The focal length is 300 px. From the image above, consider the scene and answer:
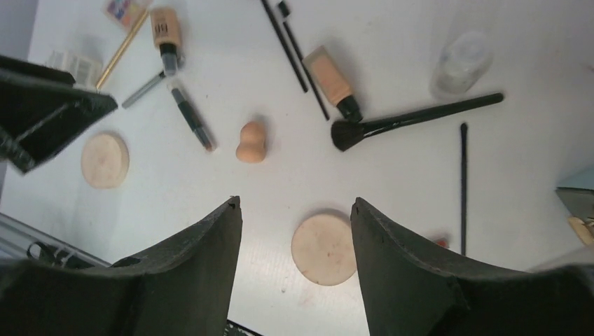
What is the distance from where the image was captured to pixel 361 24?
0.37 metres

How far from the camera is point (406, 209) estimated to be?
353mm

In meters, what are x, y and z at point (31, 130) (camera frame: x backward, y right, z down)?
(-0.211, -0.190, -0.027)

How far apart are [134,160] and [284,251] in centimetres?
28.4

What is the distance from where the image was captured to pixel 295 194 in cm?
39.6

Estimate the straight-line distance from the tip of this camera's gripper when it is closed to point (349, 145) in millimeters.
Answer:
229

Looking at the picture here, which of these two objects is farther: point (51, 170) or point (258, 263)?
point (51, 170)

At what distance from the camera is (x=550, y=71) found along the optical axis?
0.31 m

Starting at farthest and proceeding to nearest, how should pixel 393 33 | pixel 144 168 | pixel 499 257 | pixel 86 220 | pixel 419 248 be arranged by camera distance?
pixel 86 220 > pixel 144 168 > pixel 393 33 > pixel 499 257 > pixel 419 248

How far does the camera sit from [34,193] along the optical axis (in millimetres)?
548

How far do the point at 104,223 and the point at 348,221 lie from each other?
1.327 ft

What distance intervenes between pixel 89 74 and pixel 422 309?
588 millimetres

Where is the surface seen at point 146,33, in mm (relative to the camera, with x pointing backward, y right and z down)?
(-474, -242, -213)

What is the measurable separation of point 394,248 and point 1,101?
25.3cm

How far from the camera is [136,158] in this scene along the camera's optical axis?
47.7 cm

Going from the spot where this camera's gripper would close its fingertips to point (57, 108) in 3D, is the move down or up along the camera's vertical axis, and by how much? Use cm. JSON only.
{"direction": "up", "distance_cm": 6.1}

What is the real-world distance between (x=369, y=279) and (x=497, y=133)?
0.971 feet

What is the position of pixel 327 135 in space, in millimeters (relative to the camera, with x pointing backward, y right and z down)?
(-384, 35, -42)

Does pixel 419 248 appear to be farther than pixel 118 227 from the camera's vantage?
No

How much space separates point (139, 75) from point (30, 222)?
1.157 feet

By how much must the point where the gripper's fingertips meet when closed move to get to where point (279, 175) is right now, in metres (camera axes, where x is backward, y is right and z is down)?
(-0.253, -0.025, -0.007)

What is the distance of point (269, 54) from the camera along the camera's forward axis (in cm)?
40.9

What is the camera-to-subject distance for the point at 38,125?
0.701 feet

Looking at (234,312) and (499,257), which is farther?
(234,312)

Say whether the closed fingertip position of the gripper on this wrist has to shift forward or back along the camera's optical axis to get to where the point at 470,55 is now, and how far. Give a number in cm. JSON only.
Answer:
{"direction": "forward", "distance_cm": 8.9}

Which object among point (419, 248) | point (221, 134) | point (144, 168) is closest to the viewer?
point (419, 248)

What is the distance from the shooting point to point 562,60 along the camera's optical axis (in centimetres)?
30.9
